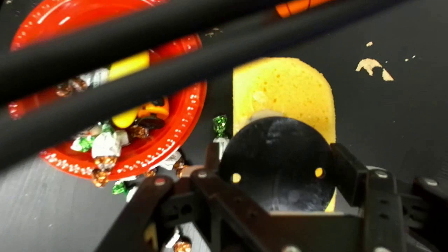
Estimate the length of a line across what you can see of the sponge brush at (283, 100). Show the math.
True size ≈ 6.6 cm
Endpoints: (232, 100), (333, 100)
Size in the image = 333 - 232 = 101 px
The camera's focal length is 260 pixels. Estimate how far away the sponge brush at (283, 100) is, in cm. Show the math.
Depth = focal length * true size / size in the image = 260 * 6.6 / 101 = 17.0 cm
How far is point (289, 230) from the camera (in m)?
0.08
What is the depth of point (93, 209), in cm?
27.1
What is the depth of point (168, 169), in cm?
25.4
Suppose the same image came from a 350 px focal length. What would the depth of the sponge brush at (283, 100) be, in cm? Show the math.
Depth = focal length * true size / size in the image = 350 * 6.6 / 101 = 22.9 cm
